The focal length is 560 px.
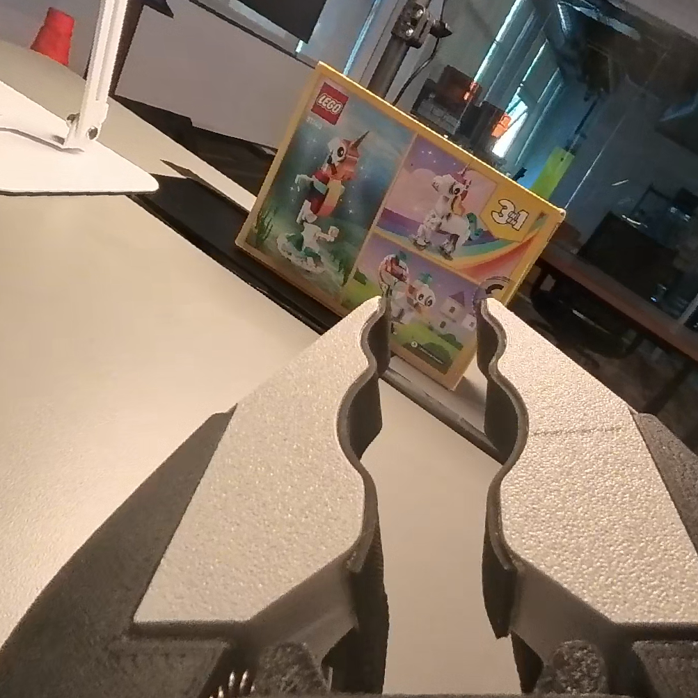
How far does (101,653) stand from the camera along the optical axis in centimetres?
6.6

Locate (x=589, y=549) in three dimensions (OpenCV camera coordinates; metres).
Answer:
(0.032, 0.026, 0.067)

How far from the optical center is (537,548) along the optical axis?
0.226ft

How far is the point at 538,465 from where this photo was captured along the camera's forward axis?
0.265 feet

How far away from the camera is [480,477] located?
30.7 cm

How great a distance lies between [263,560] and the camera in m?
0.073

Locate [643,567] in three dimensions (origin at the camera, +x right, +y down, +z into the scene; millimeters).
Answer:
(37, 27, 64)

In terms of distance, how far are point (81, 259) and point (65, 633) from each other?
0.918 ft

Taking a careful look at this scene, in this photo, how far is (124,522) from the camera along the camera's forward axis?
0.082 meters

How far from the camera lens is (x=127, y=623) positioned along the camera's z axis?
69 mm

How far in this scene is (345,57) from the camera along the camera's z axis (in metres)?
4.613

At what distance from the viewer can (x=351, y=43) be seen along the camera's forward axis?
4.575 metres

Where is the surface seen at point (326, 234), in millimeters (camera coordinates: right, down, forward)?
(-9, -80, 400)
